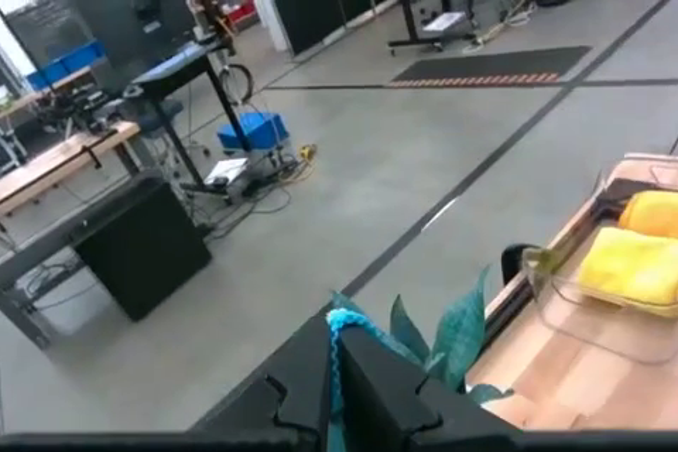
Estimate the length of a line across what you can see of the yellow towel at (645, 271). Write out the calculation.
Actual size ≈ 8.7 cm
Endpoints: (636, 306), (654, 237)
Apparent size = √((654 − 636)² + (306 − 237)²) = 71 px
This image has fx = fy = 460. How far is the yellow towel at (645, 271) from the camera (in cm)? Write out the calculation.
Depth = focal length × actual size ÷ apparent size = 460 × 8.7 ÷ 71 = 56.4 cm
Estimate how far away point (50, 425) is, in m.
2.212
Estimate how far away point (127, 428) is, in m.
2.007
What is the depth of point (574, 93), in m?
2.760
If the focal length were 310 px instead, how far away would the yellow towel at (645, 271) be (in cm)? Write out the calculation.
Depth = focal length × actual size ÷ apparent size = 310 × 8.7 ÷ 71 = 38.0 cm
